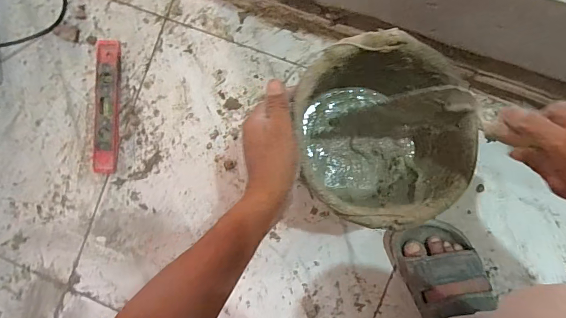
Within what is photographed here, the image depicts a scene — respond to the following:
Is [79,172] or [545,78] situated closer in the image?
[545,78]

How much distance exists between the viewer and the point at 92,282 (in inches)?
24.23

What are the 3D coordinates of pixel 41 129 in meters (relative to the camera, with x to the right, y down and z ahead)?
(-0.427, -0.052, 0.632)

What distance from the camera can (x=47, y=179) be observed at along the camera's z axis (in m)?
0.627

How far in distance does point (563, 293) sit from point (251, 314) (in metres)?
0.466

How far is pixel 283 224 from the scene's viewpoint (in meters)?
0.596

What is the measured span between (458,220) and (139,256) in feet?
1.715

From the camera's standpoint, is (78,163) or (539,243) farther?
(78,163)

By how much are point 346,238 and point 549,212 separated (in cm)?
30.1

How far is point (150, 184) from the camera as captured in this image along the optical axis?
0.614m

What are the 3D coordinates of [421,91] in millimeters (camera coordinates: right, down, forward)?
(147, -72, 401)

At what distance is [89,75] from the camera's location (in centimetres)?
62.3

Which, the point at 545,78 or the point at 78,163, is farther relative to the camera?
the point at 78,163

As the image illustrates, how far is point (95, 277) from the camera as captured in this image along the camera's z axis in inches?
24.24

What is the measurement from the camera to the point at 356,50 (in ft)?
1.358

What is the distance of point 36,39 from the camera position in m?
0.637

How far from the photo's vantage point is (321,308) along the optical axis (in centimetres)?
58.6

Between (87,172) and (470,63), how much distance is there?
25.48 inches

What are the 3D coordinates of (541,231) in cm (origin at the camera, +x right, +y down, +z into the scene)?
(38.7, 11.0, 56.5)

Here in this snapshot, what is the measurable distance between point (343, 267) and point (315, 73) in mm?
334

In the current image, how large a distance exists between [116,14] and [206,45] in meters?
0.168
